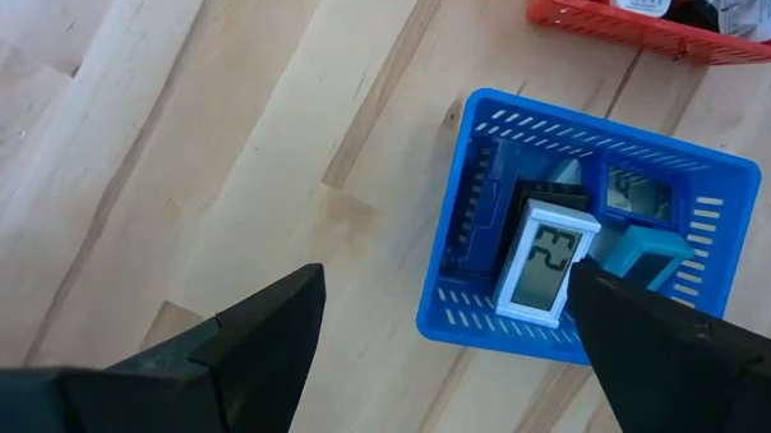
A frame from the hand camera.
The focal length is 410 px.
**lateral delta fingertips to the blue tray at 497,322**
Best guess: 33 millimeters right.

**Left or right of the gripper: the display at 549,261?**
I'm going with right.

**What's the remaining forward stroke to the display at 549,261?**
92 millimeters or so.

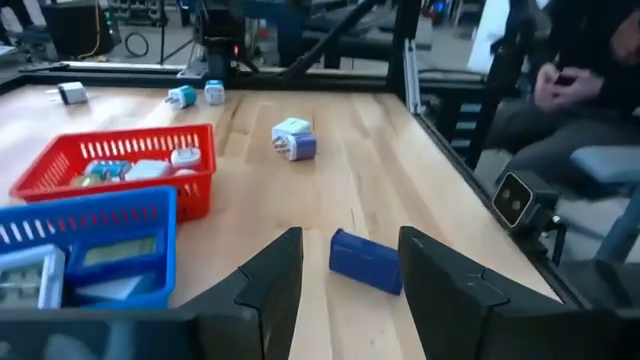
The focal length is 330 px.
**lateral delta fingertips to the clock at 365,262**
Best guess: 22 millimeters right.

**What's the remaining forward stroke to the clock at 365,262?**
118 millimeters or so.

